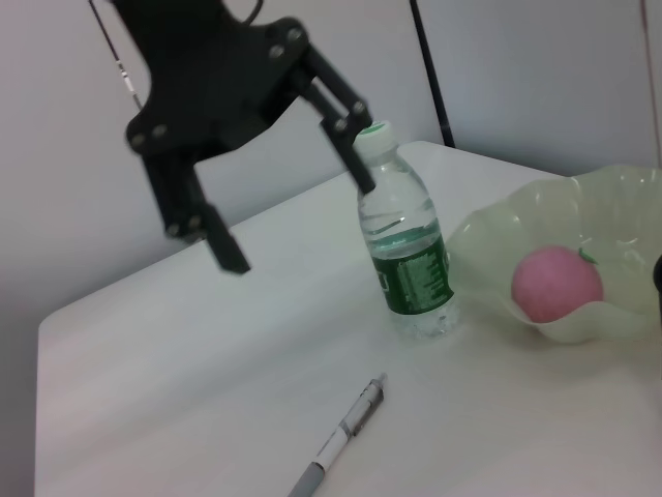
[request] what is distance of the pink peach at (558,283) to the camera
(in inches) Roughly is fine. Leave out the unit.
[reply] 17
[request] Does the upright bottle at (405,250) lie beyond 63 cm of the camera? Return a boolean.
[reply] False
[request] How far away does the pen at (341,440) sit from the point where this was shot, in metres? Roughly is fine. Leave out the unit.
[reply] 0.44
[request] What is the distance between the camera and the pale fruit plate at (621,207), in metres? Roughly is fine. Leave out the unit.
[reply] 0.54
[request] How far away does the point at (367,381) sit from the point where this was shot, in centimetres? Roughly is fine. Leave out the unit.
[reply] 49
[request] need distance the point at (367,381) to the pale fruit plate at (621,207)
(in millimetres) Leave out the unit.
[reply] 261
